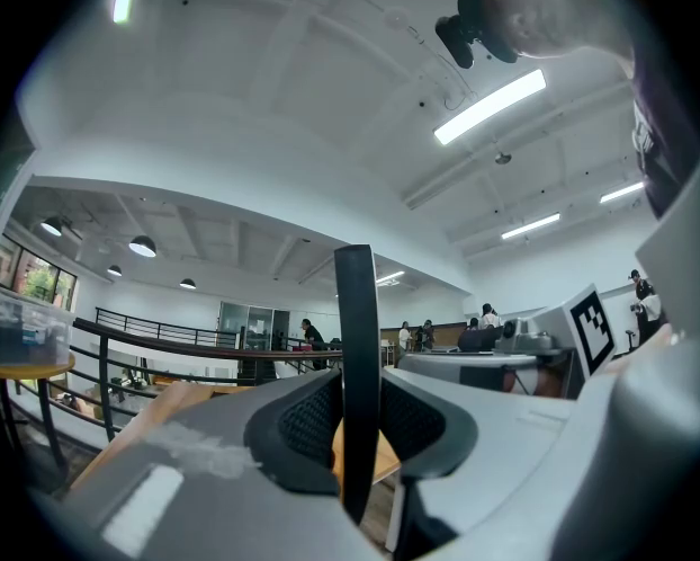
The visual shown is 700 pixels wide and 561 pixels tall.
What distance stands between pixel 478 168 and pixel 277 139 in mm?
2746

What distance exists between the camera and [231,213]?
4.069 feet

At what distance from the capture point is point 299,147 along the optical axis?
5.798ft

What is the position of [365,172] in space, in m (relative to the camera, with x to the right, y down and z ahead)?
(0.230, -1.631, 2.319)

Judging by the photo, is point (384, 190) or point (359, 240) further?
point (384, 190)

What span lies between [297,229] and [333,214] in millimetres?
452

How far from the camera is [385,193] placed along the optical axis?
8.023ft

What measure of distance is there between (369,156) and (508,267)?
3766 millimetres

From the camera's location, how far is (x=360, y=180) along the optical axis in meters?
2.206

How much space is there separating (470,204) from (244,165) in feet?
11.538

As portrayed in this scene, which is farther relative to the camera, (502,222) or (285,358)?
(502,222)

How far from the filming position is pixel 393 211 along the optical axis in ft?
7.950

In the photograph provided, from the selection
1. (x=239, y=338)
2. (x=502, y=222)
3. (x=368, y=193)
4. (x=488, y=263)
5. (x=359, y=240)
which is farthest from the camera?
(x=239, y=338)

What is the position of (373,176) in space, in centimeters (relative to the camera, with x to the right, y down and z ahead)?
(36.1, -163.2, 240.6)

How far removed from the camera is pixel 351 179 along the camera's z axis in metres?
2.104

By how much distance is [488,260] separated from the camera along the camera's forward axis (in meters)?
3.431

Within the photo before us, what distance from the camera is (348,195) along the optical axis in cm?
197.5
